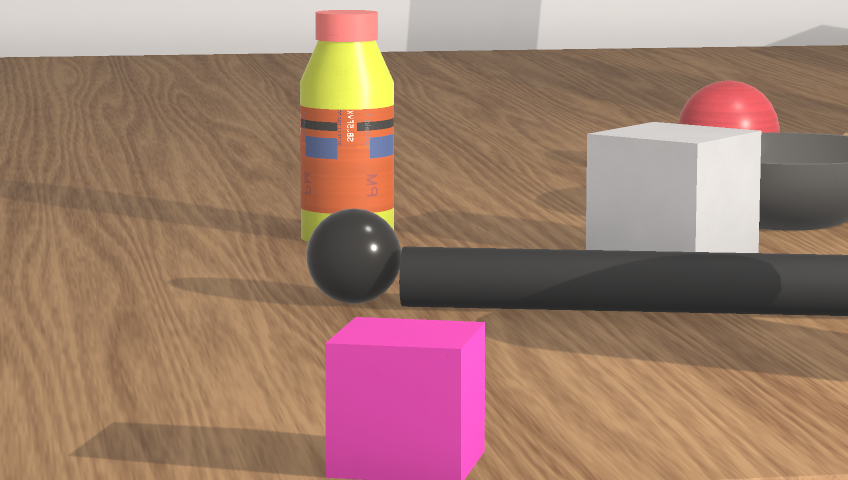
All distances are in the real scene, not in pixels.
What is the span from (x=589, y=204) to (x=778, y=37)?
3.721 ft

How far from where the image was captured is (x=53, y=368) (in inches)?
36.92

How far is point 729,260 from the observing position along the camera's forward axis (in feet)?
3.38

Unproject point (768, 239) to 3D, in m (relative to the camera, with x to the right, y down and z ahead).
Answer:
(0.167, 0.000, 1.226)

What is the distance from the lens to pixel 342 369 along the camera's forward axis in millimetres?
776

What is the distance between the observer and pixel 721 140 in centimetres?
114.4

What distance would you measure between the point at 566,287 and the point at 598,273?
1.4 centimetres

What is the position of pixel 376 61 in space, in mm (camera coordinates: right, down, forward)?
(-23, -85, 1206)

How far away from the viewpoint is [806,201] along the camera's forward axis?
1.22 m

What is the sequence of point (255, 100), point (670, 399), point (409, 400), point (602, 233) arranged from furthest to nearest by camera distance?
point (255, 100), point (602, 233), point (670, 399), point (409, 400)

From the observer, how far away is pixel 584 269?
1033 millimetres

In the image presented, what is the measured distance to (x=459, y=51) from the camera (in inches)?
86.93

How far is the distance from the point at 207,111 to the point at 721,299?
786 millimetres

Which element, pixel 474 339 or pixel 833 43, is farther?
pixel 833 43

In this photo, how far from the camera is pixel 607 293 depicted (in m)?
1.03

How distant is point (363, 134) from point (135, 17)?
1.00 m

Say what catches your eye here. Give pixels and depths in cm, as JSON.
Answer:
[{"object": "bottle", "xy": [346, 121], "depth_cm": 119.9}, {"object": "ball", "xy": [353, 256], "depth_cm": 104.2}]

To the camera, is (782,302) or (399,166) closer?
(782,302)
